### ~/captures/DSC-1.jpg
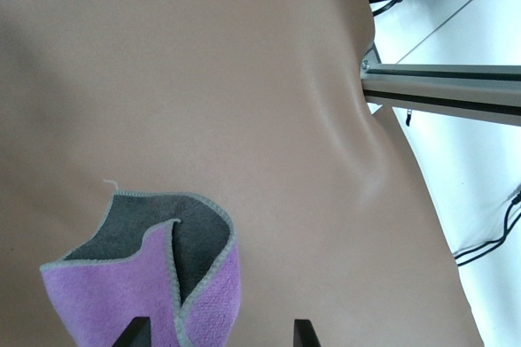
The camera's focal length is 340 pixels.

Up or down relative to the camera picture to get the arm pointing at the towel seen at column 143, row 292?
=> Up
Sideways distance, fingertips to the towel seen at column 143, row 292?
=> Left: 4.3 cm
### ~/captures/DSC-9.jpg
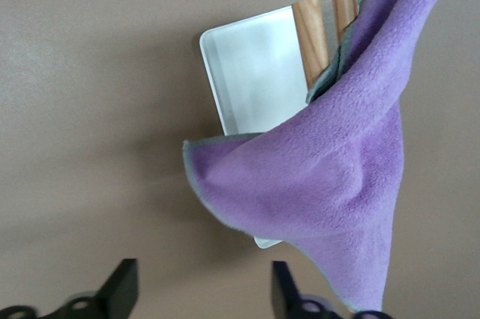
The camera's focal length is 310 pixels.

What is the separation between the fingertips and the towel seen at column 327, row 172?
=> Roughly 10.0 cm
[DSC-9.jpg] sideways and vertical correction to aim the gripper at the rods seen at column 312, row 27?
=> Right: 5.8 cm; up: 13.8 cm
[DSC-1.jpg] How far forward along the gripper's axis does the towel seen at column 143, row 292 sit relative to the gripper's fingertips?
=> Roughly 1.9 cm
